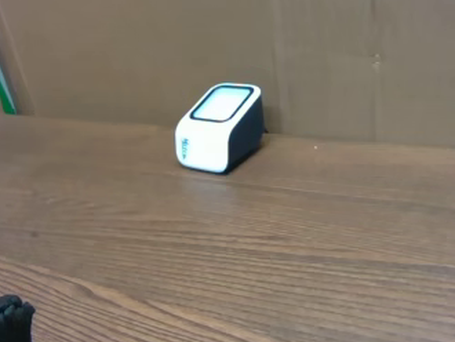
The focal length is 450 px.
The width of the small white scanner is 12.3 centimeters.
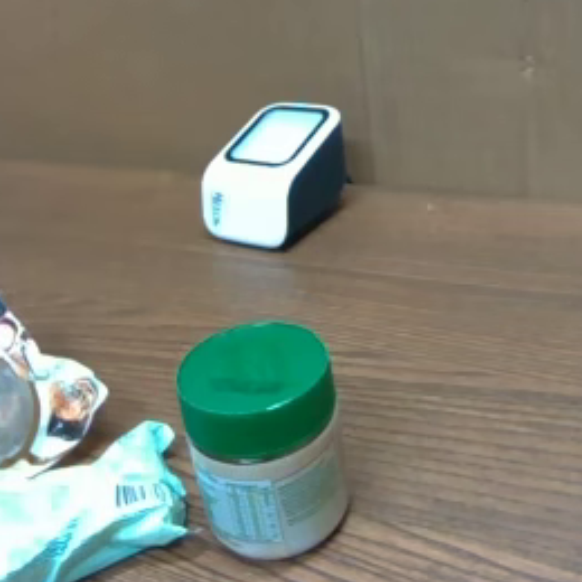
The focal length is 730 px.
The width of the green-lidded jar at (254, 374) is 6.1 centimeters.
